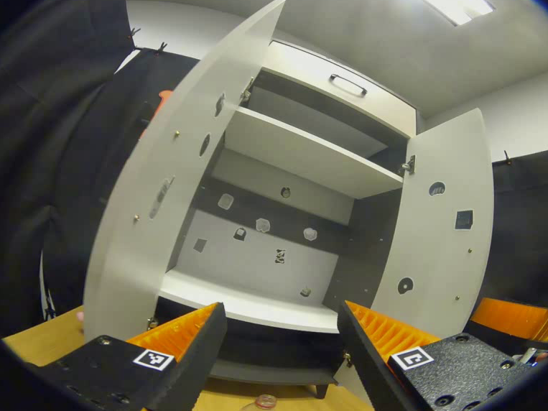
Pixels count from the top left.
The z-distance from the camera to the cabinet at column 285, row 233 is 71.7 cm.
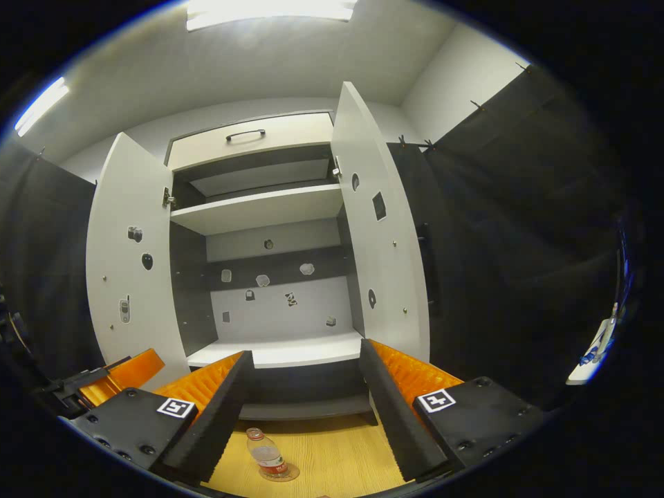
The z-distance from the camera to the handle at column 244, row 135 is 53.8 cm.
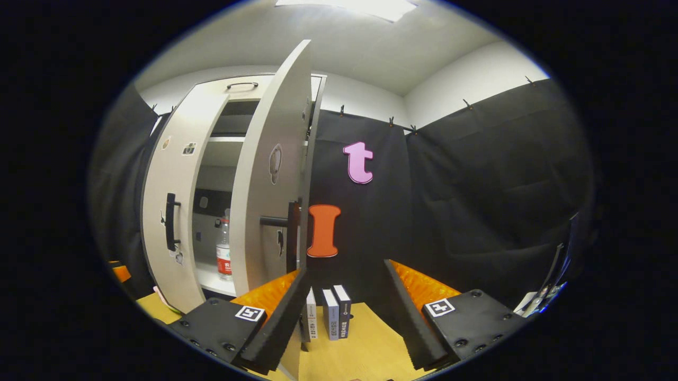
The z-distance from the camera to the point at column 358, row 155 is 97.0 cm.
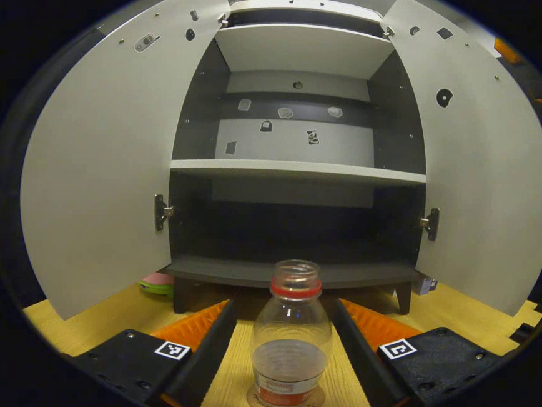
The z-distance from the camera to the white shelf at column 296, row 169 is 29.0 cm.
